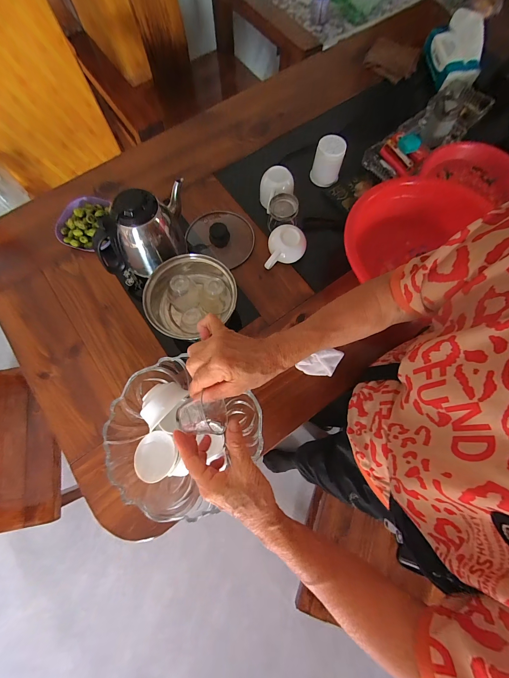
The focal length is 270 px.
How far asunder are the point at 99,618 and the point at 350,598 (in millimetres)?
1263

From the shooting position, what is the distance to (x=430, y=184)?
56.4 cm

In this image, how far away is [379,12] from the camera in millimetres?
1068

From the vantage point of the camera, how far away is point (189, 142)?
66.6 centimetres

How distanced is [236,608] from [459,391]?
1261 mm

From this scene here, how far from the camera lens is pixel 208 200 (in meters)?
0.64

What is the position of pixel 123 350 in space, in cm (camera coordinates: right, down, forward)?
(-26.2, 2.3, 54.1)

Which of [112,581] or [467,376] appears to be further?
[112,581]

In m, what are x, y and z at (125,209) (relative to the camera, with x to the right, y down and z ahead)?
(-0.216, -0.217, 0.458)

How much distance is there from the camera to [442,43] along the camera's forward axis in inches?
29.42

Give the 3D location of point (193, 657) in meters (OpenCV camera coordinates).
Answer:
(-0.214, 1.108, 0.930)

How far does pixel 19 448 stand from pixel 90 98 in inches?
55.81

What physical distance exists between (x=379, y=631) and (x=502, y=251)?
34.7 centimetres

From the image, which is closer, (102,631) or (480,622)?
(480,622)

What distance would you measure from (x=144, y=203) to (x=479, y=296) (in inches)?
19.23

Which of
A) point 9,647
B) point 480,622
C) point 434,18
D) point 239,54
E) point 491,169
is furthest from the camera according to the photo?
point 239,54

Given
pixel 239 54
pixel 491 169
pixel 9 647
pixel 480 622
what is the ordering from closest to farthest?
pixel 480 622 < pixel 491 169 < pixel 9 647 < pixel 239 54

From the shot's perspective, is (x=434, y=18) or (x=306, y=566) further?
(x=434, y=18)

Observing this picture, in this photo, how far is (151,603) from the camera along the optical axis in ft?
3.26

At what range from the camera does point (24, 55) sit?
0.99 metres

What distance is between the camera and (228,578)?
106.1 cm

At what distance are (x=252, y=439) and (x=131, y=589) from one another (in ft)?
3.51

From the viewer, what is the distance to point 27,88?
1053 millimetres
